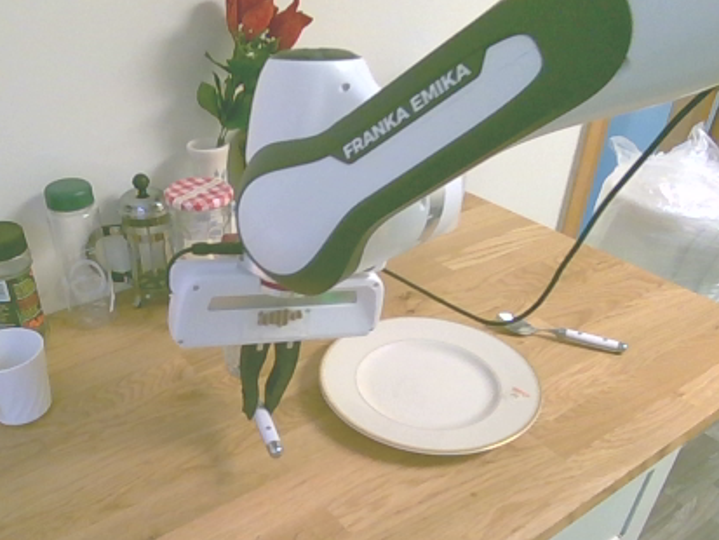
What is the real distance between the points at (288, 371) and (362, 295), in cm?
10.7
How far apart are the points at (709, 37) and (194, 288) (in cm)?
38.7
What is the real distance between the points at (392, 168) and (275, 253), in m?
0.092
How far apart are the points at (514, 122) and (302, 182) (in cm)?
12.4
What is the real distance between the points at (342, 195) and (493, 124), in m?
0.092
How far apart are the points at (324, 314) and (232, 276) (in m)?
0.101
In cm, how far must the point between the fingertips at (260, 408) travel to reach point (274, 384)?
4.2
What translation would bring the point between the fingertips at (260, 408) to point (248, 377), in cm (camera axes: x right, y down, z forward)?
-1.1, -3.3, -4.4
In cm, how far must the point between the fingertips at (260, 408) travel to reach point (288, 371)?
5.8
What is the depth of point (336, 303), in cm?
63.2
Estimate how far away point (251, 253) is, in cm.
44.4
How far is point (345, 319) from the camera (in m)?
0.644
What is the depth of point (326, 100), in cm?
48.8
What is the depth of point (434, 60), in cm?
34.3
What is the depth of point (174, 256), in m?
0.574
